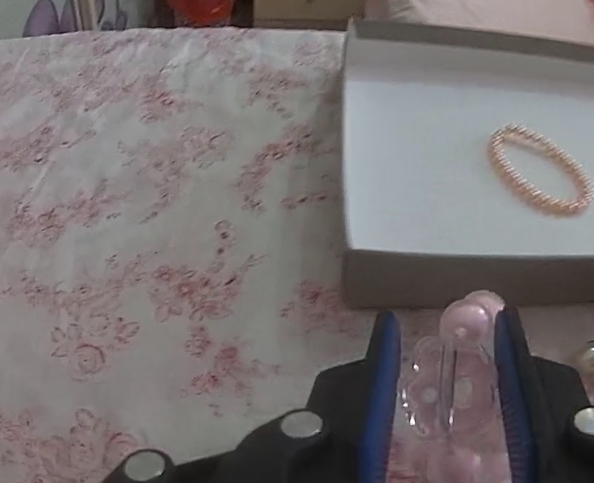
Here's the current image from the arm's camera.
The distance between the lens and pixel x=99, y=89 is 339 mm.
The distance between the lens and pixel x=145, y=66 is 356 mm.
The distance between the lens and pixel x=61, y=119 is 315 mm.
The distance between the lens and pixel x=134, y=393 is 189 mm.
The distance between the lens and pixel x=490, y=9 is 1165 mm.
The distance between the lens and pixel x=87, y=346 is 203 mm.
